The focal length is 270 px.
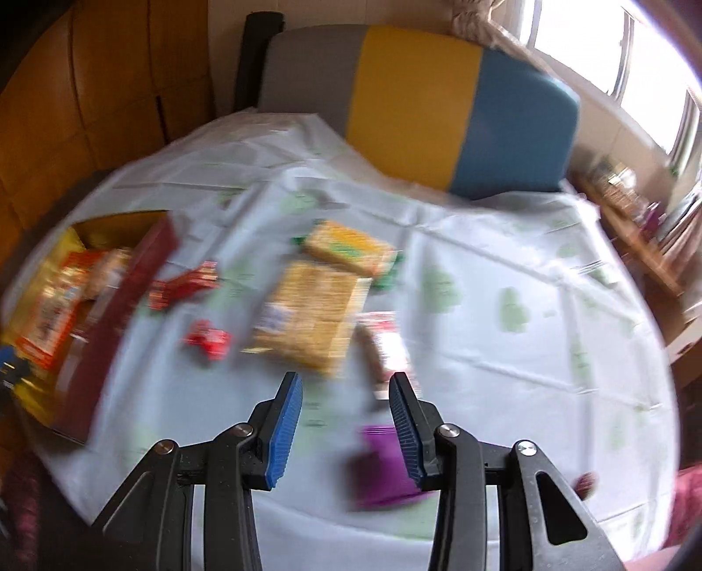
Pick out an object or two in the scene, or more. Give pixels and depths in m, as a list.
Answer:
- tablecloth (505, 352): 0.241 m

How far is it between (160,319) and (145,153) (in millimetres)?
1112

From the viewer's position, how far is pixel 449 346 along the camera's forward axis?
241 millimetres

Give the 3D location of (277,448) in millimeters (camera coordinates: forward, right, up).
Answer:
(73, -21, -44)

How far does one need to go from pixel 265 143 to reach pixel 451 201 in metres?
0.556

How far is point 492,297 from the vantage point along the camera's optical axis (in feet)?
0.924

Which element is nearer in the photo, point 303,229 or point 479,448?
point 479,448

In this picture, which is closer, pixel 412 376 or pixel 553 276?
pixel 412 376

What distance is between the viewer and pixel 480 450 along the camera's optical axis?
6.2cm

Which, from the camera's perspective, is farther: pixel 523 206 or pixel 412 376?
pixel 523 206

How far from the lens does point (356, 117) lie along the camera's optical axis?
714 millimetres

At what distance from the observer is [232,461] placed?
0.062 m

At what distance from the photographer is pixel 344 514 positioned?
0.149 metres

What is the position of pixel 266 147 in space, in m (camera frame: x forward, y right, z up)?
(0.472, -0.162, 0.330)

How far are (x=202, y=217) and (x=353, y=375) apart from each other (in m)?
0.289

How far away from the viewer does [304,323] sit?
0.711 feet

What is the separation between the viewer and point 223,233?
294 millimetres

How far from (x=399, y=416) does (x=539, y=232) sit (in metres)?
0.718
